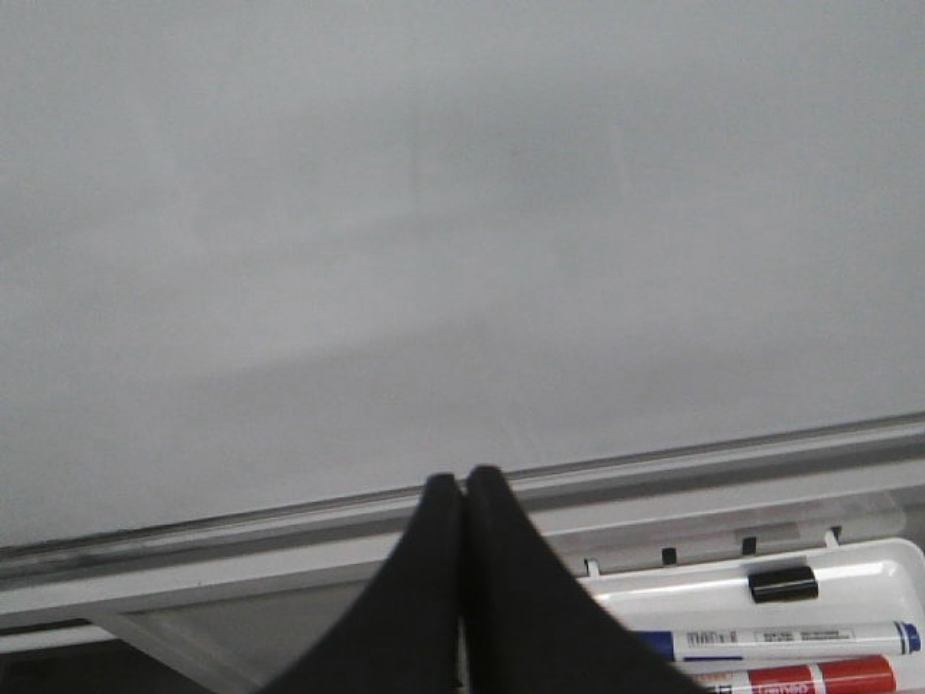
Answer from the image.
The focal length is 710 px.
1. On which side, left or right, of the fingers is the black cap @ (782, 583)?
Right
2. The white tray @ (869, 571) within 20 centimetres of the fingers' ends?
No
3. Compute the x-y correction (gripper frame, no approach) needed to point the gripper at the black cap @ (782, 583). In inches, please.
Right 6.4 inches and down 6.9 inches
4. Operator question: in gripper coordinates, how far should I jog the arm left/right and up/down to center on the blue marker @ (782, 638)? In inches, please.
Right 6.1 inches and down 7.5 inches
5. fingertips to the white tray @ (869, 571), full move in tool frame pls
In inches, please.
Right 7.9 inches, down 6.5 inches and forward 7.4 inches
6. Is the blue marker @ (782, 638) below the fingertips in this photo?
Yes
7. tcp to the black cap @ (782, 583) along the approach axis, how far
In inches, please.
7.6 inches
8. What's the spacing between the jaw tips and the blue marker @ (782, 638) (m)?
0.299 metres
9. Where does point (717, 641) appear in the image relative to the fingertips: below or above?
Below
